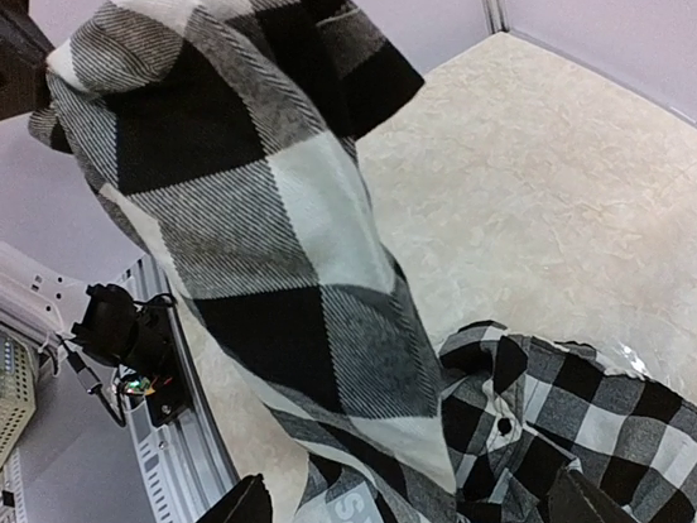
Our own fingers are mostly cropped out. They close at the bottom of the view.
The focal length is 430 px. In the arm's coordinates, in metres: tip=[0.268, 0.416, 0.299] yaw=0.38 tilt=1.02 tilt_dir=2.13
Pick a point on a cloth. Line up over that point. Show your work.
Cloth: pixel (215, 96)
Going straight down, the gripper lands at: (502, 509)
Offset right in the picture ≈ -0.024 m
Offset up in the picture ≈ 0.074 m
Picture right, in the arm's axes = (cos(yaw), sin(yaw)) = (cos(0.38), sin(0.38)) = (0.929, 0.371)
Picture up, in the arm's axes = (-sin(yaw), cos(yaw)) = (-0.371, 0.929)
Move = offset right × picture right + offset up × picture up = -0.024 × (0.929, 0.371) + 0.074 × (-0.371, 0.929) = (-0.050, 0.060) m
Goal = tip + move = (0.268, 0.416) + (-0.050, 0.060) = (0.218, 0.476) m
Distance to move = √((-0.050)² + 0.060²) = 0.078 m
Lined up before moving (within 0.02 m)? 0.078 ≥ 0.02, so no
